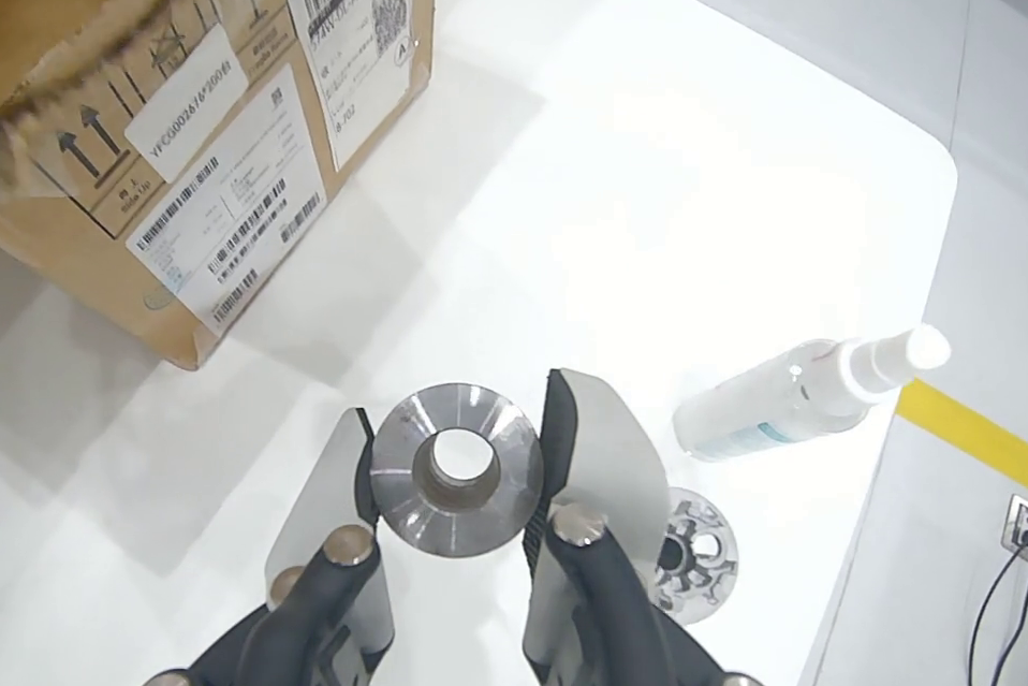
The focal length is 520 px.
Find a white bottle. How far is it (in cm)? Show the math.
Position in the image: (820, 388)
Endpoints: (801, 344), (823, 434)
Span in pixels = √((823 − 801)² + (434 − 344)²) = 93 px
True span ≈ 3.6 cm
Distance from the camera = focal length × true span / span in pixels = 520 × 3.6 / 93 = 20.1 cm
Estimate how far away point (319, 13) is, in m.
0.199
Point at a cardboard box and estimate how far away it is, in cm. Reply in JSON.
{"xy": [137, 72], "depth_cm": 14.7}
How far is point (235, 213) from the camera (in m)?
0.230
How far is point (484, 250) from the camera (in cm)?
30.3
